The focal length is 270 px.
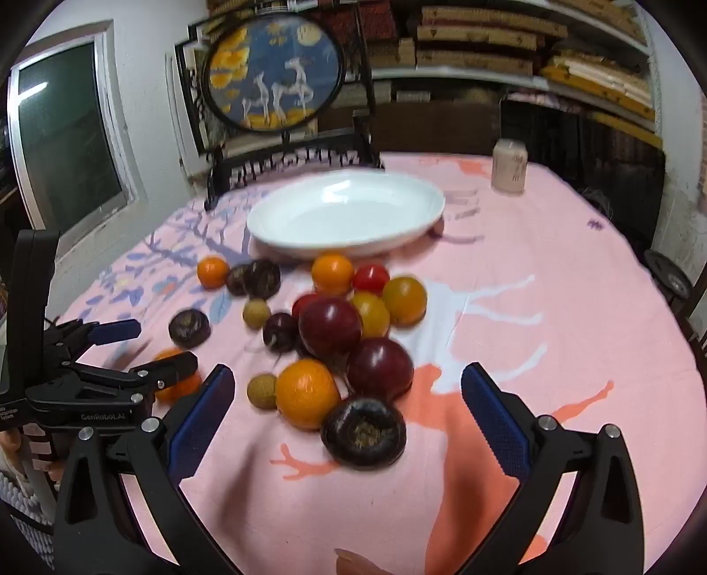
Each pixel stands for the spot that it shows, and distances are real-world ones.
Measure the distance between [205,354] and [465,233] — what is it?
309mm

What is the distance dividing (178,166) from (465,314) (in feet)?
5.19

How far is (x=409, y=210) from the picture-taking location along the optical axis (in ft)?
1.18

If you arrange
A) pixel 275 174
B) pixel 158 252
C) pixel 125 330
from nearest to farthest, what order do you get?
pixel 125 330 < pixel 158 252 < pixel 275 174

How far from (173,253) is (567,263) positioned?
559 mm

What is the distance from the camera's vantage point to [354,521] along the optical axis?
10.3 cm

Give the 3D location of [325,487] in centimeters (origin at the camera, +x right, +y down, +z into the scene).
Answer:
(-1.3, 10.9, 11.9)

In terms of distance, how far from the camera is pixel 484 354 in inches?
6.93

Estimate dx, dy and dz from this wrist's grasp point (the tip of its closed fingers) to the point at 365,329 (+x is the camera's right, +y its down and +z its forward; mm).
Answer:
(9, -9, 54)

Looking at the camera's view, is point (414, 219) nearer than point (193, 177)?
Yes

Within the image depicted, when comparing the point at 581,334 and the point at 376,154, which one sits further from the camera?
the point at 376,154

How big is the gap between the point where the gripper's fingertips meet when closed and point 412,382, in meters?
0.06

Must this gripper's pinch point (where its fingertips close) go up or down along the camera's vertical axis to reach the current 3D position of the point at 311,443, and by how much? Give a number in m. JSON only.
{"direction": "down", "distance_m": 0.054}

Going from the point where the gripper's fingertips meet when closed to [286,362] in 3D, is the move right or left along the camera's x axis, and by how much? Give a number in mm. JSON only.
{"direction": "left", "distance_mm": 49}

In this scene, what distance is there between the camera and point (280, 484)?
0.396ft

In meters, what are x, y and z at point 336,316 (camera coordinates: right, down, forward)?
(-0.007, 0.015, 0.154)

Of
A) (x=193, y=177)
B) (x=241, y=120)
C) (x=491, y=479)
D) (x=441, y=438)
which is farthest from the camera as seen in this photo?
(x=193, y=177)

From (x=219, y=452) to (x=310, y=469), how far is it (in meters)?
0.06

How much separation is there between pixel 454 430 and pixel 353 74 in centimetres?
63.2

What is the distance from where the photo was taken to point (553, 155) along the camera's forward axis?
5.175 feet

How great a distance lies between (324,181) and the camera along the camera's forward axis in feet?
1.43

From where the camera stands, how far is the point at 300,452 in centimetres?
13.6

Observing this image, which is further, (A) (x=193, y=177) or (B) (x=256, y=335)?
(A) (x=193, y=177)

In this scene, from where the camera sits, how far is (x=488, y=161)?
57.4 cm

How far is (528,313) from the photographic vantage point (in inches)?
7.67

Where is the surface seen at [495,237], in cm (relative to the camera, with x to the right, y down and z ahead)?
(17.5, -6.2, 29.1)

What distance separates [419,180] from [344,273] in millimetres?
233
